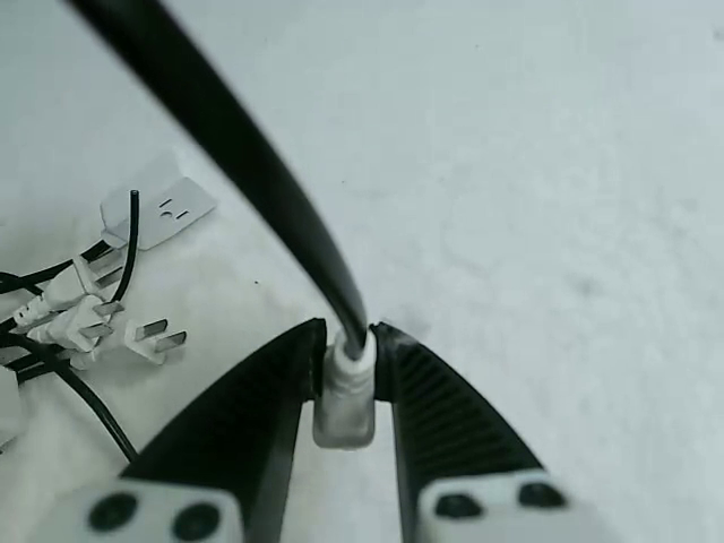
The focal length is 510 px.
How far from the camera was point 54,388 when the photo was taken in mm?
233

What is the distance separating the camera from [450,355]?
0.672ft

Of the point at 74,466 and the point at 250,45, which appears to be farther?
the point at 250,45

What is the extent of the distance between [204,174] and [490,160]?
5.79 inches

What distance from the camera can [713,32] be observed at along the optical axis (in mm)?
249

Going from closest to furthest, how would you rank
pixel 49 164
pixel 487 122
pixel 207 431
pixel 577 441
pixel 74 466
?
pixel 207 431 → pixel 577 441 → pixel 74 466 → pixel 487 122 → pixel 49 164

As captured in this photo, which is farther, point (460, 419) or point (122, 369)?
point (122, 369)

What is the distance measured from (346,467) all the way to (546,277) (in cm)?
11.0

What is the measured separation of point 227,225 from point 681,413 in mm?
205

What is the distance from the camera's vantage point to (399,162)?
0.252m

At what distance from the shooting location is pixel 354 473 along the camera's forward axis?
19.3cm

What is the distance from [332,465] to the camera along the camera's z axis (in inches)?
7.69

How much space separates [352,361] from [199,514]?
53 millimetres

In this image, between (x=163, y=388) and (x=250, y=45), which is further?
(x=250, y=45)

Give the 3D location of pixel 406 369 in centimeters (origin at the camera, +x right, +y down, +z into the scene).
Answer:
(1.2, 2.3, 11.6)

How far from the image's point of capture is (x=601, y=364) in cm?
19.2

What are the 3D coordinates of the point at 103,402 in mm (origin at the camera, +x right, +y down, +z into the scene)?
(-110, 59, 225)

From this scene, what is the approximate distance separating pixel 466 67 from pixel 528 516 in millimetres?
244

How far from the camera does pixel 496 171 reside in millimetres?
239

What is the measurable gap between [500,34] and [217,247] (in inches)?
7.34

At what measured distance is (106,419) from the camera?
0.216 m

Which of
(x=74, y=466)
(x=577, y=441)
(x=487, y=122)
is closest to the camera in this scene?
(x=577, y=441)

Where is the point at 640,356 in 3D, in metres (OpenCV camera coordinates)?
(0.105, 0.034, 0.191)
